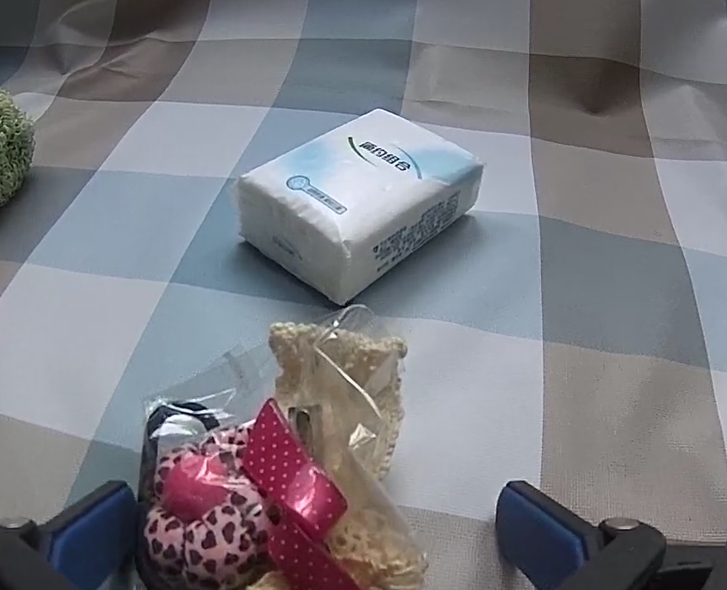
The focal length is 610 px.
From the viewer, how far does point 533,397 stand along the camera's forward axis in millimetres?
181

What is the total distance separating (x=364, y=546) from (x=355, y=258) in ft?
0.317

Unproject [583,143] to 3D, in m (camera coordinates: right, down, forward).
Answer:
(0.107, -0.074, 0.280)

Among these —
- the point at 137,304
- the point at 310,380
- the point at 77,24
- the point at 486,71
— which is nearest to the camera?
the point at 310,380

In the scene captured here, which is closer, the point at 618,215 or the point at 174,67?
the point at 618,215

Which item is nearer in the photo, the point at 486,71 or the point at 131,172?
the point at 131,172

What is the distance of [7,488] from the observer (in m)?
0.149

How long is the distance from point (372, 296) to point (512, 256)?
0.186 feet

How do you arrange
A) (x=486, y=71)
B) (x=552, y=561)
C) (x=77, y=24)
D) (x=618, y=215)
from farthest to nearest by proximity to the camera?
(x=77, y=24) → (x=486, y=71) → (x=618, y=215) → (x=552, y=561)

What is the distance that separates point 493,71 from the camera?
0.308 metres

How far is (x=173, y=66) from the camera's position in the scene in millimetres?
323

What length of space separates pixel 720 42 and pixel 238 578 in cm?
35.9

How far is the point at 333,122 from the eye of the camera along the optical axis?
28.6 cm

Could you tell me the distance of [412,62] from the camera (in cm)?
31.4

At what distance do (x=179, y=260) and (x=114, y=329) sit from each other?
0.037 metres

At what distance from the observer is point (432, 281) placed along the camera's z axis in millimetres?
212

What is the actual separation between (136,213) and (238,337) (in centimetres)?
8.2

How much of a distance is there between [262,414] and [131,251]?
11.8cm

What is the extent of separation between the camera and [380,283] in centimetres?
20.9

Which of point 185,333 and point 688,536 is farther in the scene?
point 185,333

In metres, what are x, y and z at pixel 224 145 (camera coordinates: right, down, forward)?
(-0.062, -0.068, 0.269)

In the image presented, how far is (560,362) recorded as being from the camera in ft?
0.623

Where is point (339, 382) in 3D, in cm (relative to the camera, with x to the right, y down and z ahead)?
(-0.5, 1.9, 13.6)
